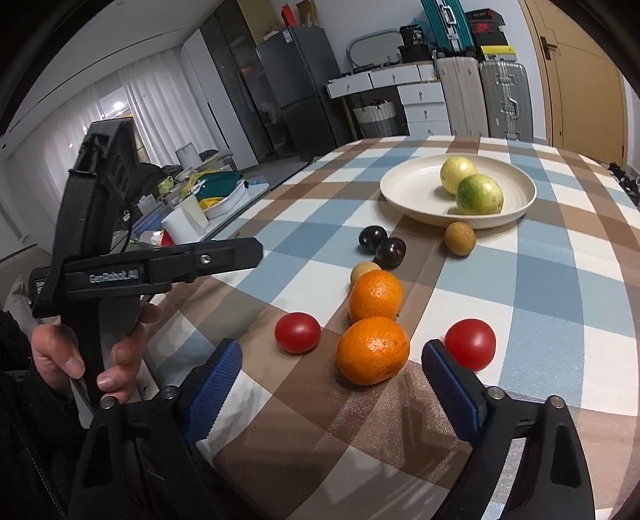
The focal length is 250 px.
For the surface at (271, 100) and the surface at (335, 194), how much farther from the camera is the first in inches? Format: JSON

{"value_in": 68.5}

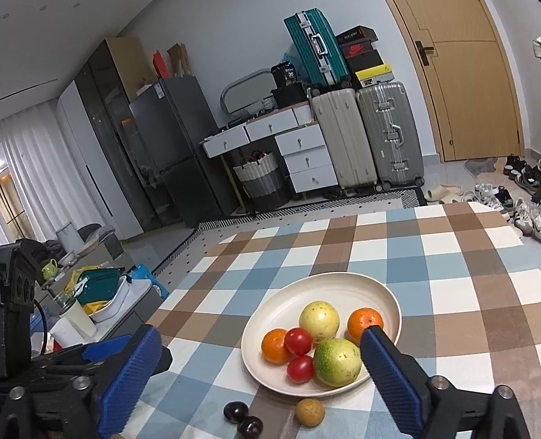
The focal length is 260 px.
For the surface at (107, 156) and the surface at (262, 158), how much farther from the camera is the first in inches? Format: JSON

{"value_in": 24.5}

